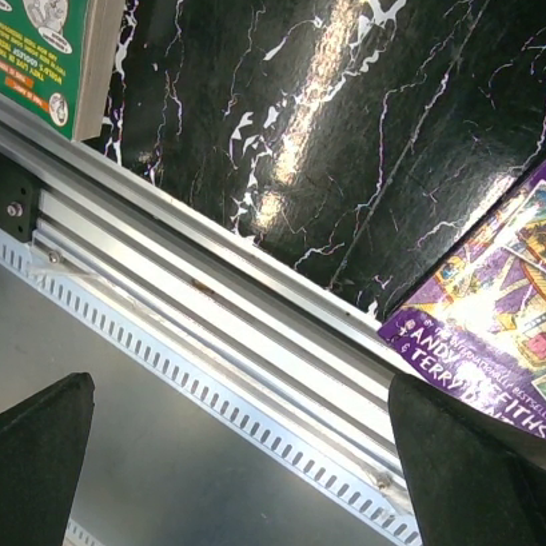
(1) If a level laser beam moves downward across the image from its top, which of the purple book located at (x=538, y=325) or the green book located at (x=36, y=44) does it cross first?
A) the green book B) the purple book
Solution: A
(2) To help someone find the green book located at (x=36, y=44), should I tell them to look left of the purple book located at (x=538, y=325) in the image?
A) no B) yes
Solution: B
(3) If rows were numbered upward starting from the bottom edge, which of the purple book located at (x=538, y=325) or the green book located at (x=36, y=44) would be in a lower-numbered row?
A) the green book B) the purple book
Solution: B
(4) To widen the gap between the green book located at (x=36, y=44) and the purple book located at (x=538, y=325) by moving only the green book located at (x=36, y=44), should it be shoved left or right in the image?
A) left B) right
Solution: A
